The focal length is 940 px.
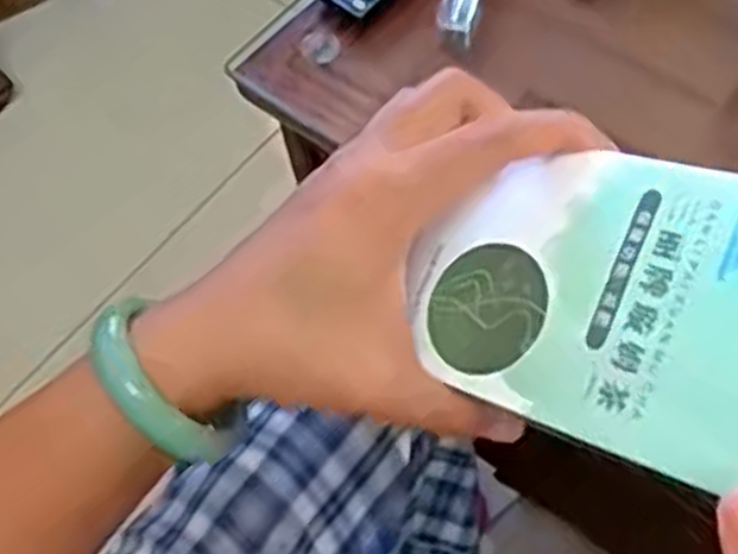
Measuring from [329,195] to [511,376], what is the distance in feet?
0.278

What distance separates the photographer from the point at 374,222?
11.99 inches

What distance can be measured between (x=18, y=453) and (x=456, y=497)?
37.0 cm

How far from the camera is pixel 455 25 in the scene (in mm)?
577

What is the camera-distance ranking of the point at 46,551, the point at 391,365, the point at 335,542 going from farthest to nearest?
the point at 335,542
the point at 46,551
the point at 391,365

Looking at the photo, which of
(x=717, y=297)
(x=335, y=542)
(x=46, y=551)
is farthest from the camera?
(x=335, y=542)

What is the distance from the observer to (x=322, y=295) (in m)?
0.304

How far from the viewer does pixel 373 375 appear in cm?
30.0

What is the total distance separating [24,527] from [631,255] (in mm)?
243

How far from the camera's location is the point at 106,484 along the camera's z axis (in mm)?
365

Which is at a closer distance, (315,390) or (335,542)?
(315,390)

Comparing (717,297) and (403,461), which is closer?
(717,297)

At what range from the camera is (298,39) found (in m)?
0.595

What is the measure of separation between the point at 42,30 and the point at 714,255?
1423 millimetres

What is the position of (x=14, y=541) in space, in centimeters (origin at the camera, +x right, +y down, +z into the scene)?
(-13.0, 9.7, 36.6)

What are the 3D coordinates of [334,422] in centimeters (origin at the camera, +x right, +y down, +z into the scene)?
(-2.0, 8.5, 56.6)

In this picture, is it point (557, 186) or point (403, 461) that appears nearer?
point (557, 186)

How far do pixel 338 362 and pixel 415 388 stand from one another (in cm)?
2.6

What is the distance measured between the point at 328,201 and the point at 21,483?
15.8 centimetres

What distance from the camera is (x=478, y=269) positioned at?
1.049 feet

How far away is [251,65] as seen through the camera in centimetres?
59.0

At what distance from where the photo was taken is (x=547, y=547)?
880 millimetres

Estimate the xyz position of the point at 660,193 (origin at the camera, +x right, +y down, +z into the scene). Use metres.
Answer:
(0.091, -0.026, 0.289)
